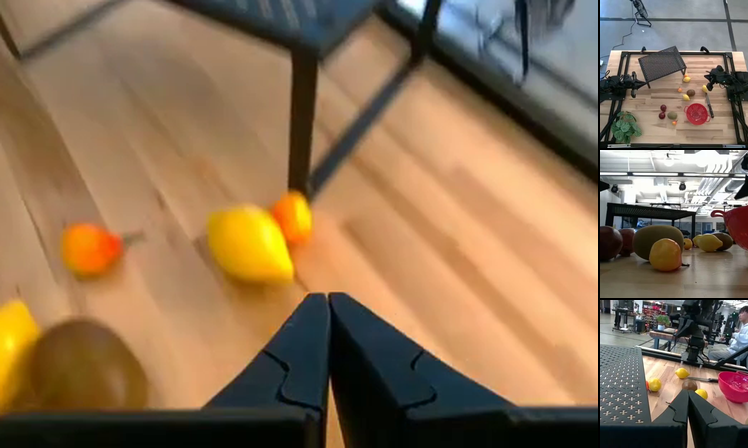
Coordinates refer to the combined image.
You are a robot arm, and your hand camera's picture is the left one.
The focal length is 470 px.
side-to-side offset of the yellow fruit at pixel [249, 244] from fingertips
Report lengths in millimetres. left: 35
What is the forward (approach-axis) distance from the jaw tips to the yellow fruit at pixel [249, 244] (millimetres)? 159
